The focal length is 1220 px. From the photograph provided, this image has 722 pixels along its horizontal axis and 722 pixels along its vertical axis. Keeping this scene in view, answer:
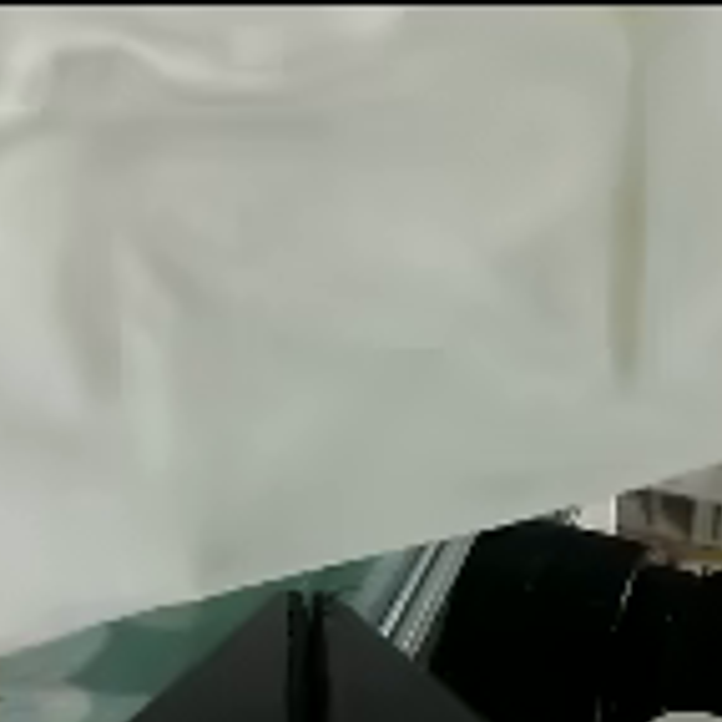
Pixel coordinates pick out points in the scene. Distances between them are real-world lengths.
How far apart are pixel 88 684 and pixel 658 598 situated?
0.865ft

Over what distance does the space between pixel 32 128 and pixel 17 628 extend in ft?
0.37

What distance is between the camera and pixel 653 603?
1.589 ft

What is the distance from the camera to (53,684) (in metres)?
0.29

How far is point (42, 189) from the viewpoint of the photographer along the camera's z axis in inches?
10.25

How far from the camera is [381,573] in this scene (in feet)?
1.54

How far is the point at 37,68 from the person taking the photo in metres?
0.26

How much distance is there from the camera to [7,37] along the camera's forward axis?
24.8 cm

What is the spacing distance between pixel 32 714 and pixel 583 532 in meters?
0.29

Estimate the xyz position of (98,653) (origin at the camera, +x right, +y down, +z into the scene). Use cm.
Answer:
(-6.7, 7.5, 30.5)

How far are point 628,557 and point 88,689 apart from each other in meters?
0.27

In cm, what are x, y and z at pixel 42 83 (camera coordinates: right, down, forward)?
(-6.7, -5.9, 25.9)

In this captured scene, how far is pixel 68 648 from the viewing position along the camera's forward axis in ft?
0.96

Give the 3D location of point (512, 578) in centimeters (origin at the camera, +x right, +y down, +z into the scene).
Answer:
(6.1, 8.8, 48.7)

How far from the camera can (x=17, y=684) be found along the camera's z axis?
0.28 m

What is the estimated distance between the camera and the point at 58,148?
0.26m
